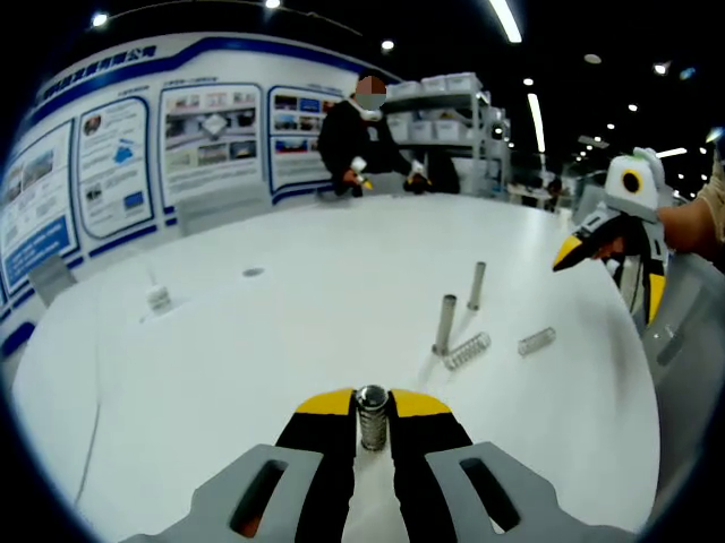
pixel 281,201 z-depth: 2.13 m
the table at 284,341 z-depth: 0.23 m
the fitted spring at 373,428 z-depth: 0.11 m
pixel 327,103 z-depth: 2.08 m
